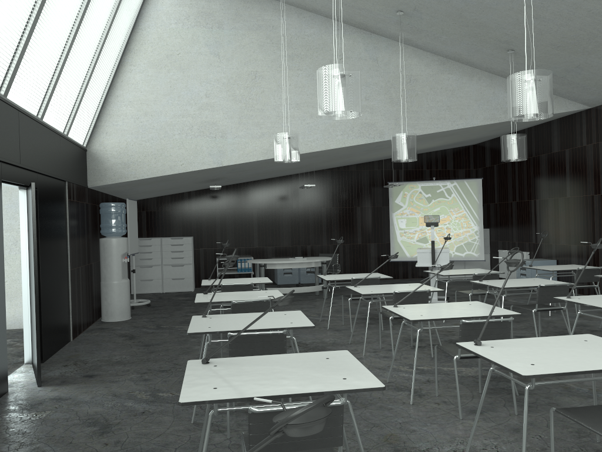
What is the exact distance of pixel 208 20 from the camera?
312 inches

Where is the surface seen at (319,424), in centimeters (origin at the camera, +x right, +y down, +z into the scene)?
(4, 39, 102)

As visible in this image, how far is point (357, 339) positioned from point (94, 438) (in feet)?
11.2

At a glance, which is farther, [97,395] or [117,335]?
[117,335]

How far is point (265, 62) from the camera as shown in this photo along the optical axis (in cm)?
804

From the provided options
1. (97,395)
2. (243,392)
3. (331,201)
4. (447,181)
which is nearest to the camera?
(243,392)

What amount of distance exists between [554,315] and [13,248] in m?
7.72

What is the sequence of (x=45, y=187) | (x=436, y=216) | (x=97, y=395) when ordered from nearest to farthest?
(x=97, y=395), (x=45, y=187), (x=436, y=216)

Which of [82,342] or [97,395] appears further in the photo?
[82,342]

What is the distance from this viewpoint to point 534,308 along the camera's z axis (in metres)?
5.64

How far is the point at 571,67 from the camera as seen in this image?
25.4 ft

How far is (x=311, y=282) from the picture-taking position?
11.6 meters

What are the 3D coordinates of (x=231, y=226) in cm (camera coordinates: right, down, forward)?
(-157, 2, 1187)

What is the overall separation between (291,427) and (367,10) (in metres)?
7.63

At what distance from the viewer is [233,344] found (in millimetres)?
3409

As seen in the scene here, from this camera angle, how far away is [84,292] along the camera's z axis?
715 cm

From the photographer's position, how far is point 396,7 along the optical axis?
24.3 ft

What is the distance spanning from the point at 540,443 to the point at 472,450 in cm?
45

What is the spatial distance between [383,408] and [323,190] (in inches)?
339

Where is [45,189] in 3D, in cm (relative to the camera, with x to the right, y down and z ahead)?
(-277, -40, 566)

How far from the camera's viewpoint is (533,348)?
294cm

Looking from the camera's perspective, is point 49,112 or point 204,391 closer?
point 204,391

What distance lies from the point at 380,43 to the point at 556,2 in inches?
109
